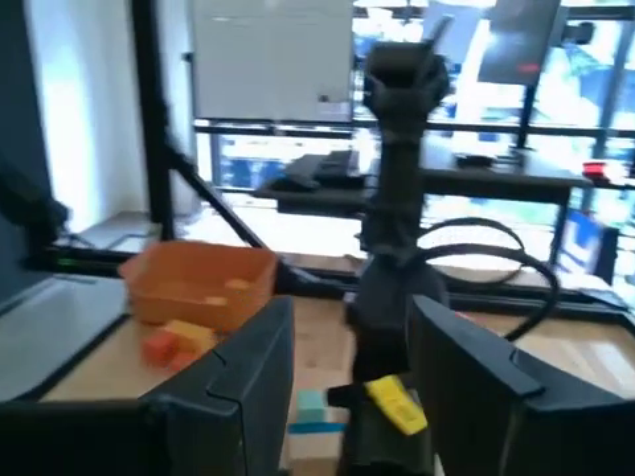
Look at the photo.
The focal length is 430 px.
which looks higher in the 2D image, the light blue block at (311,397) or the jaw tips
The jaw tips
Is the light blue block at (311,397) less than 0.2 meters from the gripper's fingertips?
Nope
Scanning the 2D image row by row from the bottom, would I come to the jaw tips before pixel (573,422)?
Nope
